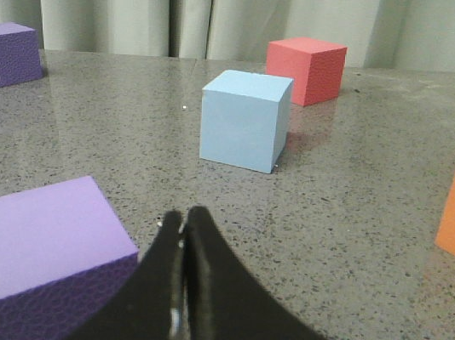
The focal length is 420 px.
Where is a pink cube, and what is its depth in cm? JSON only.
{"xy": [312, 61], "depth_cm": 44.0}
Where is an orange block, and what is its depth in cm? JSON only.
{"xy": [448, 235], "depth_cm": 24.6}
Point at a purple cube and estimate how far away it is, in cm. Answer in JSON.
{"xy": [3, 50], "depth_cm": 47.7}
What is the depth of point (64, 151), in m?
0.348
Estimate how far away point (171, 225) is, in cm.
10.2
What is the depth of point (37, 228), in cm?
16.3
